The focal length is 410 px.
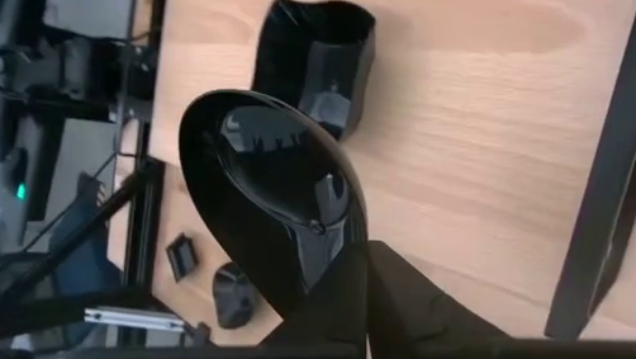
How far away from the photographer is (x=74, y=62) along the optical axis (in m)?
0.58

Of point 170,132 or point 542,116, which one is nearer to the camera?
point 542,116

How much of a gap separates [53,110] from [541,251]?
103.4 centimetres

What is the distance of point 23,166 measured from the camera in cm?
98.0

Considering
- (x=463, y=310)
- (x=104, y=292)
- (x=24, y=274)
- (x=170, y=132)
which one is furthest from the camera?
(x=104, y=292)

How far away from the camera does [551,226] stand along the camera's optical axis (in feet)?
0.61

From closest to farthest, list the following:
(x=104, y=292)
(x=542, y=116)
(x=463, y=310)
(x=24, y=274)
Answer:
(x=463, y=310) < (x=542, y=116) < (x=24, y=274) < (x=104, y=292)

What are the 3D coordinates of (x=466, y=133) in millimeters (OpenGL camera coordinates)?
(78, 24, -213)

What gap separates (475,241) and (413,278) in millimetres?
142

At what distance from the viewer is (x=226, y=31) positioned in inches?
13.55

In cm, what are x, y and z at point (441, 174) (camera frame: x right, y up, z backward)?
(6.7, 0.3, -22.1)

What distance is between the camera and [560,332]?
155 mm

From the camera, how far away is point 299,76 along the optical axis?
280 mm

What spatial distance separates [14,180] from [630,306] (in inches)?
47.13

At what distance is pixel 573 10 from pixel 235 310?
0.48 metres

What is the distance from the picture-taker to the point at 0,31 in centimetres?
82.1

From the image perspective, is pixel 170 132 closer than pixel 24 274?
Yes

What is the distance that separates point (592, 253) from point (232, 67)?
281mm

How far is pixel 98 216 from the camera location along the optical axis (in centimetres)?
63.0

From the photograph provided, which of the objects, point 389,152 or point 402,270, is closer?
point 402,270

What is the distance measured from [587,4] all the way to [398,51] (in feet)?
0.31

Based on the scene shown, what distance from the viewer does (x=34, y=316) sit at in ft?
1.94

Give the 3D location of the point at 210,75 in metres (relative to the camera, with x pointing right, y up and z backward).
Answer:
(-0.092, 0.089, -0.358)
